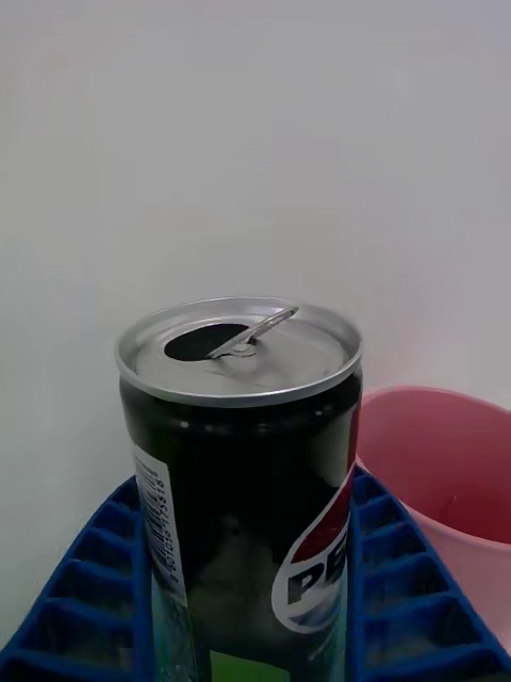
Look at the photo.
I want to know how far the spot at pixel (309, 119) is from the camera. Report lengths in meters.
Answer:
0.216 m.
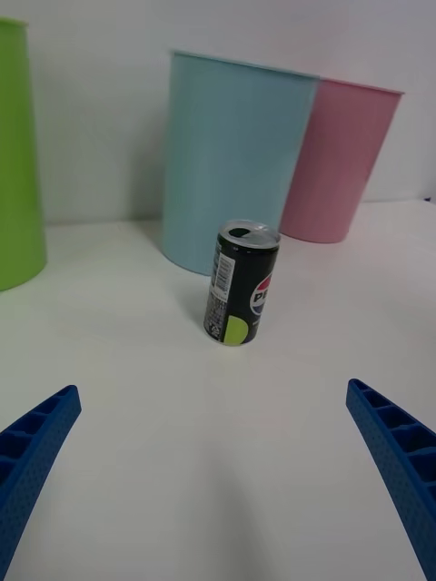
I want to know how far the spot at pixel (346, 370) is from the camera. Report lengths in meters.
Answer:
0.316 m.
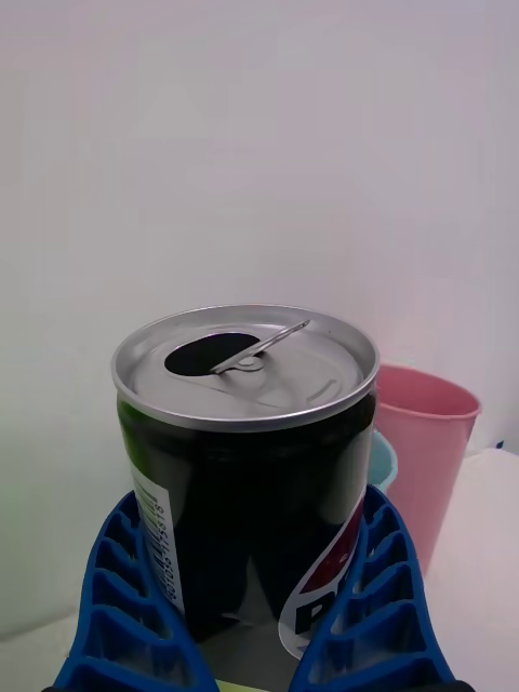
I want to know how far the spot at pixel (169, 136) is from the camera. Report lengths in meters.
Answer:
0.338 m.
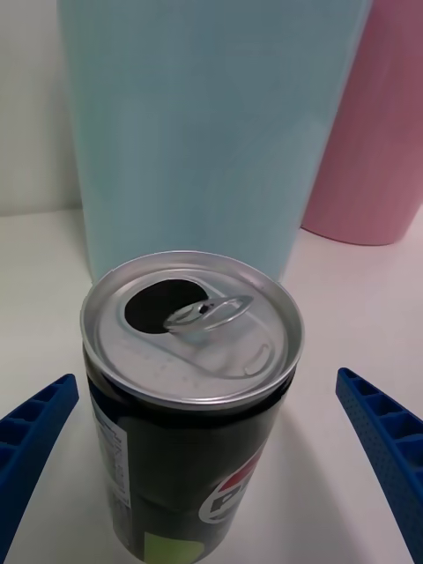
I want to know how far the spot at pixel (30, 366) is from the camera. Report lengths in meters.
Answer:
0.188 m.
